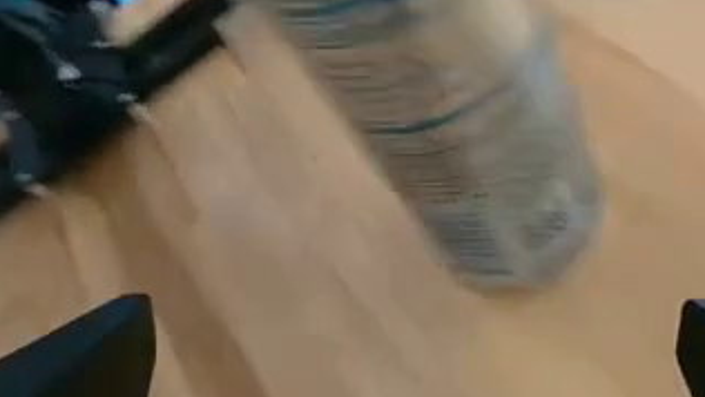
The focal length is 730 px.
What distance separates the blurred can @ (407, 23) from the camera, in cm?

12.8 cm

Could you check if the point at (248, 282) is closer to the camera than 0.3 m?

nope

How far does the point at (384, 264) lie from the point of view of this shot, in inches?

16.5 in

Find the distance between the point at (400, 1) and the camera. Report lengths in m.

0.125 m

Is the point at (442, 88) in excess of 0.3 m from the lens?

nope

